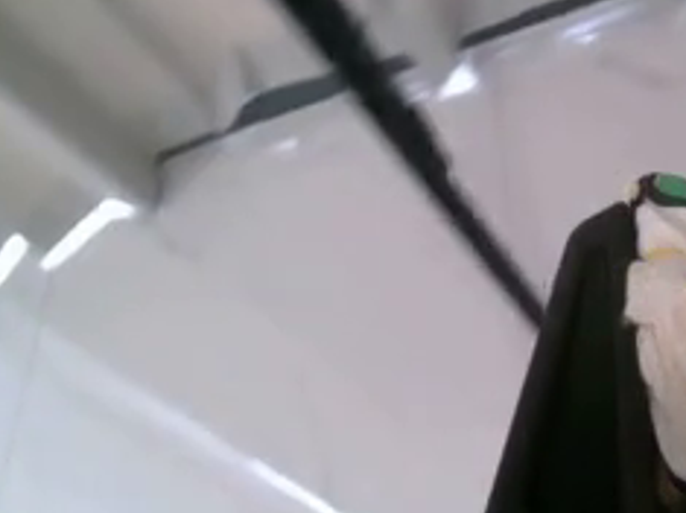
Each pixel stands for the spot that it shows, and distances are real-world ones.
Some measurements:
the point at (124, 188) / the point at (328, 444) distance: 0.63 meters
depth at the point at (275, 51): 1.56 meters
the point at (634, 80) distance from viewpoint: 1.29 meters
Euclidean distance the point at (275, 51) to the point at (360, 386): 0.60 meters
